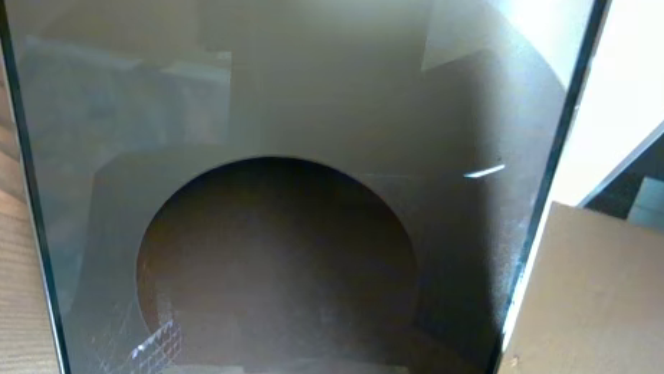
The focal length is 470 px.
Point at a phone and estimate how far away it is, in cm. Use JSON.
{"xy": [291, 141], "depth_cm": 7.4}
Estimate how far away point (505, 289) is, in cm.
8.3
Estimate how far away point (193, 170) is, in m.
0.08
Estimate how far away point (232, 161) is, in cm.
7.5
